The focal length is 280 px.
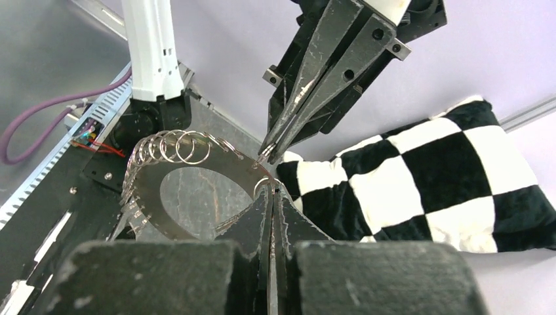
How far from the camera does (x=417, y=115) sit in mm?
807

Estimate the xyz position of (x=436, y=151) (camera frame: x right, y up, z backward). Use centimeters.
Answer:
(37.5, 1.7, -66.2)

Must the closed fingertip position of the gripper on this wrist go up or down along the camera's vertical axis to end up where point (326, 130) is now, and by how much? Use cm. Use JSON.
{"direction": "up", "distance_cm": 4.2}

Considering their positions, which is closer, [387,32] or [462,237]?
[387,32]

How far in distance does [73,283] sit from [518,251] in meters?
0.835

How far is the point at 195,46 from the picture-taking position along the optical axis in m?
0.694

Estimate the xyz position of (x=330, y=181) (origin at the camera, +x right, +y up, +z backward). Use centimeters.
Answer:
(13.0, -5.6, -69.1)

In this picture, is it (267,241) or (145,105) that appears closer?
(267,241)

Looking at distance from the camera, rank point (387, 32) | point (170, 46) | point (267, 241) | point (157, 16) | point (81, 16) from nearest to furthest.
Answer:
point (267, 241) → point (387, 32) → point (157, 16) → point (170, 46) → point (81, 16)

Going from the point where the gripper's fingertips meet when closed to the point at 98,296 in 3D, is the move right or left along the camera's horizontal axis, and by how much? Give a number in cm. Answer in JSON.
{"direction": "left", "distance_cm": 1.8}

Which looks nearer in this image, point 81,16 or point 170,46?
point 170,46

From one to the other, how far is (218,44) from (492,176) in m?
0.700

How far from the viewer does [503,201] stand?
61.6 centimetres

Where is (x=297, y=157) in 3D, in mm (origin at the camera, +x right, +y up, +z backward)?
(59, 4, -807)

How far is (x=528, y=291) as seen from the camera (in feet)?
2.001

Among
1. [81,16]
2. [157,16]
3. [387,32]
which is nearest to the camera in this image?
[387,32]

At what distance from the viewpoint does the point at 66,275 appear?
3.2 centimetres

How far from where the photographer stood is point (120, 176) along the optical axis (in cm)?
46.2

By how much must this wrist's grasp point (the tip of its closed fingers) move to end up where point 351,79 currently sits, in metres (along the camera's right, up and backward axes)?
(0.054, 0.072, -0.050)

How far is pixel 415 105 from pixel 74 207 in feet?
2.639

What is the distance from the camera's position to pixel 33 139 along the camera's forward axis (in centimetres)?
40.6

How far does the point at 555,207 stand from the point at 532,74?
326 millimetres

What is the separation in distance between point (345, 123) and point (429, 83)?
23.9 cm

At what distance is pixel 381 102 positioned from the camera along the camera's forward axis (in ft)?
2.565

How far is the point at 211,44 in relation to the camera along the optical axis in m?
0.690

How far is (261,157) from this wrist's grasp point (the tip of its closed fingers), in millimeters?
45

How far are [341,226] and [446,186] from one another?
25.4 cm
